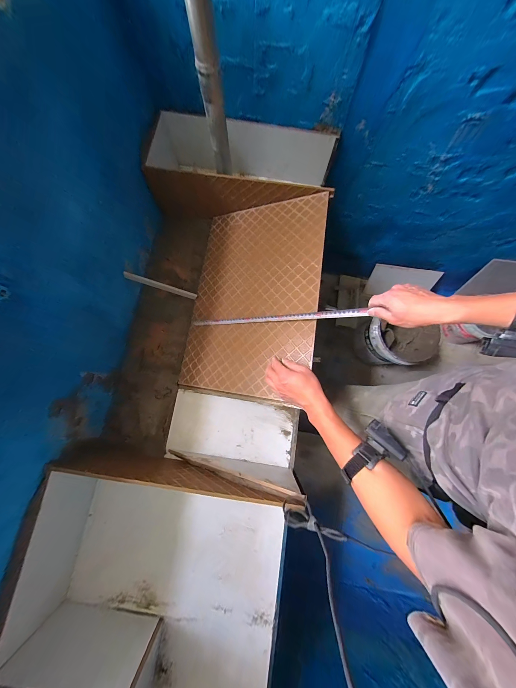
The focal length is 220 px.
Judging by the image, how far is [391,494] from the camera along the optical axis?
12.95 inches

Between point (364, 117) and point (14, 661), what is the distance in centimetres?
152.9

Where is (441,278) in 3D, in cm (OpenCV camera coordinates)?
(105.3, -37.8, 128.8)

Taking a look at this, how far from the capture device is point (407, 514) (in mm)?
310

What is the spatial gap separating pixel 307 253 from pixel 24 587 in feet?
3.62

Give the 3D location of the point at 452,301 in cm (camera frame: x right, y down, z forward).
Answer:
(31.9, -7.1, 36.8)

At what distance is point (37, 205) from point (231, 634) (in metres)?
1.20

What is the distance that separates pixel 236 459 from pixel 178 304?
0.54 meters

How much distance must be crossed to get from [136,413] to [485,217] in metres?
1.50

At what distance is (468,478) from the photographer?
291 millimetres

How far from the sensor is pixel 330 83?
599 mm

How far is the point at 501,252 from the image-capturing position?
41.16 inches

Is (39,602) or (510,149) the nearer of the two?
(39,602)

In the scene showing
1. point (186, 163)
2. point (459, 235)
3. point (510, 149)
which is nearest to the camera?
point (510, 149)

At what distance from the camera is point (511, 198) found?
2.647 ft

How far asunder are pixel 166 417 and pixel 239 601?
526mm

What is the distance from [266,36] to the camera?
53.5 cm

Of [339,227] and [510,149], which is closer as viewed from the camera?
[510,149]

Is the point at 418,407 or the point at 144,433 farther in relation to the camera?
the point at 144,433

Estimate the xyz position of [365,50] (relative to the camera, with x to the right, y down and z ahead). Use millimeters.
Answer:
(259, -704, 537)

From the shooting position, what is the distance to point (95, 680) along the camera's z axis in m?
0.45

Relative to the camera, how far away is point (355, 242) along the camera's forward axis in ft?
3.73

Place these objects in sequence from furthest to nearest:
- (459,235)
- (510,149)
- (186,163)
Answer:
(459,235) > (186,163) > (510,149)
